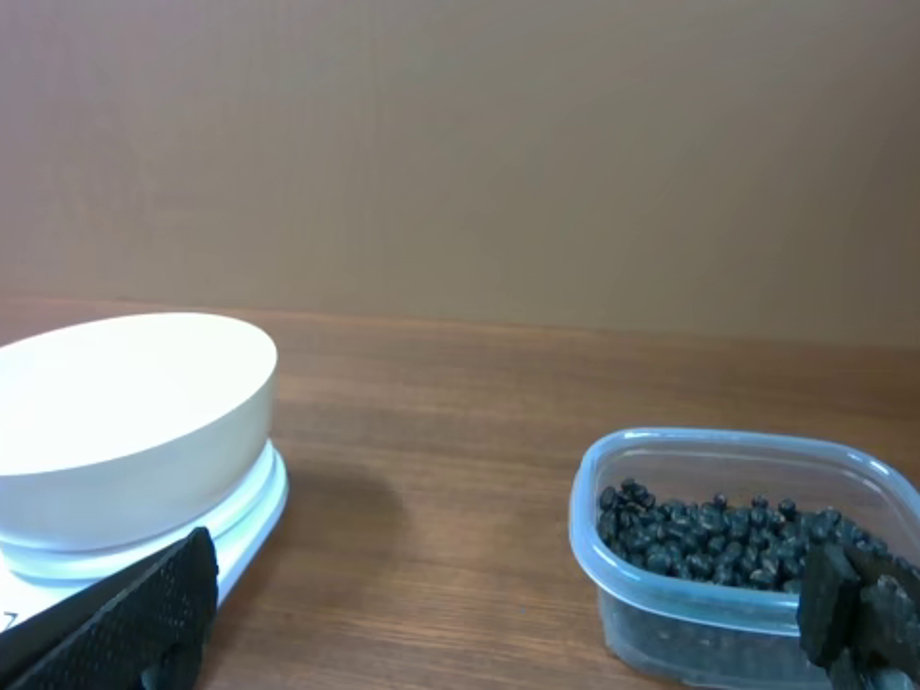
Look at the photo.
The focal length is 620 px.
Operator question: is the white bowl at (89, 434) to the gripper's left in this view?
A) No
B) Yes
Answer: B
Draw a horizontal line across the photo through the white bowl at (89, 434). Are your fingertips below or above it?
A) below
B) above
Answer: A
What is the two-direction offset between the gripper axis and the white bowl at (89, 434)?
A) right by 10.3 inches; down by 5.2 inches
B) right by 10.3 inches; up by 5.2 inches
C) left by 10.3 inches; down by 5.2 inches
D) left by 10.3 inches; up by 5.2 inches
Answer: C
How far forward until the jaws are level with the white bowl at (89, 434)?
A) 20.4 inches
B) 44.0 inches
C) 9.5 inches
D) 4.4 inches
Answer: C
